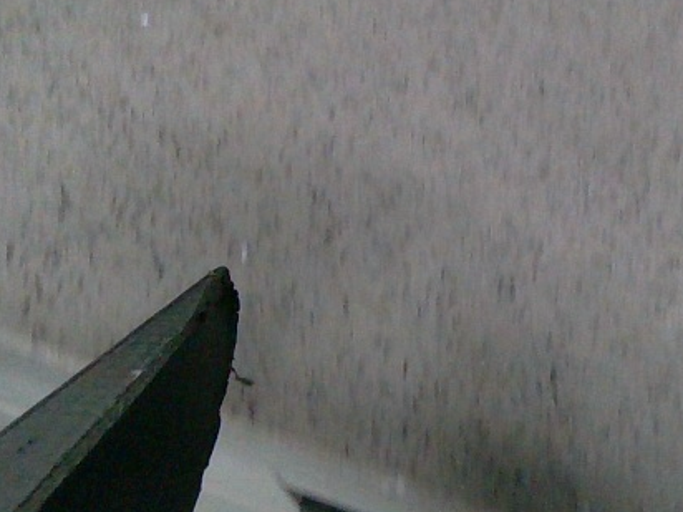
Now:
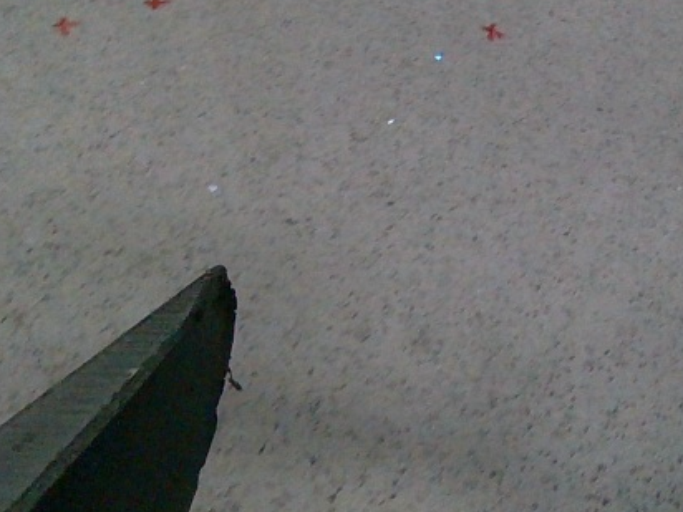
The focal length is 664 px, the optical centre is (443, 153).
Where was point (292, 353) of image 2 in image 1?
[324, 73]
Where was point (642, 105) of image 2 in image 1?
out of view
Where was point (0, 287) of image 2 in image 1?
out of view
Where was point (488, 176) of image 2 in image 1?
out of view
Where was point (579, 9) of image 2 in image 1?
out of view
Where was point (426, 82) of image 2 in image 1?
out of view
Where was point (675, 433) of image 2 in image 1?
out of view
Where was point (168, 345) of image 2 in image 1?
on the gripper
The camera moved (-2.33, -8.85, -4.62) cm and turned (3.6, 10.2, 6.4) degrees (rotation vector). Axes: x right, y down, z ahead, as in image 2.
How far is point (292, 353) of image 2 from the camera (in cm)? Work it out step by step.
In image 1: (324, 73)
Lens distortion: small
Corrected for the turn = (324, 73) rotated by (-3.6, -10.2, -6.4) degrees = (191, 133)
Disparity in y = 133 - 353 = -220 px
Pixels from centre = 133 - 153 = -20 px
Depth = (focal length · move down - pixels from centre · move ahead) / disparity = (664 · (-8.85) - (-20) · (-4.62)) / (-220) = (-5876.4 - 92.4) / (-220) = -5968.8 / (-220) = 27.1 cm
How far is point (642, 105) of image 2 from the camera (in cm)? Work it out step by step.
In image 1: out of view, so can't triangulate
Estimated depth ≈ 40.2 cm
